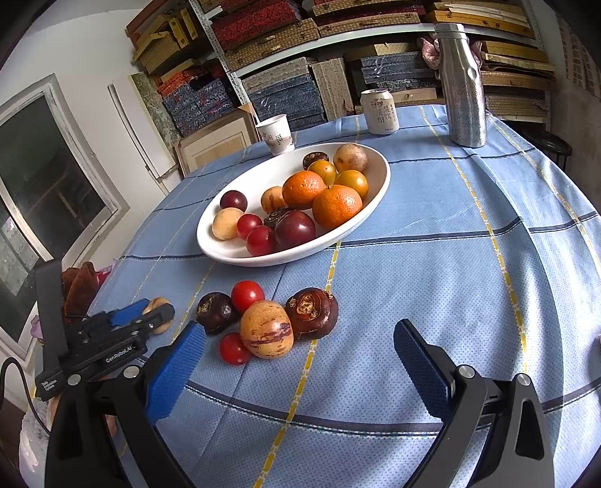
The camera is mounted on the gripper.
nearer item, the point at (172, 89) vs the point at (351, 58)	point at (351, 58)
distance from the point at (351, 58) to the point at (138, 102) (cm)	138
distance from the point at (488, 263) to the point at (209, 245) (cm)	29
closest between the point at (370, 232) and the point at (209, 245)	point at (370, 232)
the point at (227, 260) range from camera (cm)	22
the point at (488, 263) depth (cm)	15
